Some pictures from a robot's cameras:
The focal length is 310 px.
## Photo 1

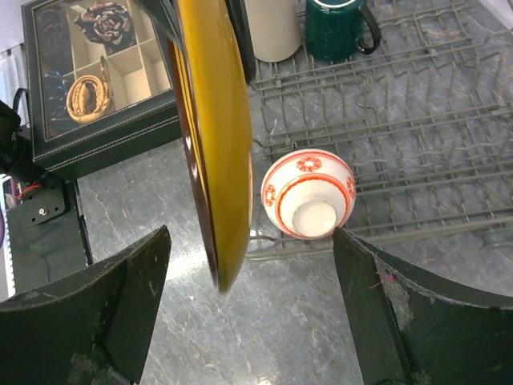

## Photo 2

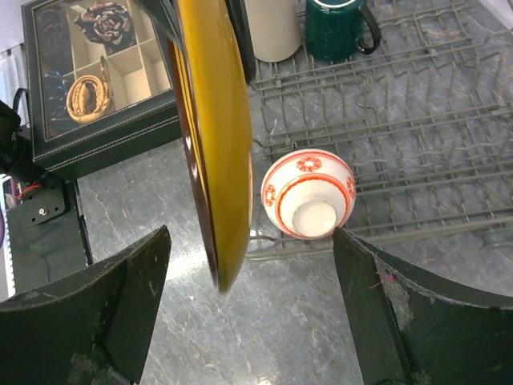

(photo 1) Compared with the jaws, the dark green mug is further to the right in the image.
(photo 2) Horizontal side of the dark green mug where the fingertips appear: left
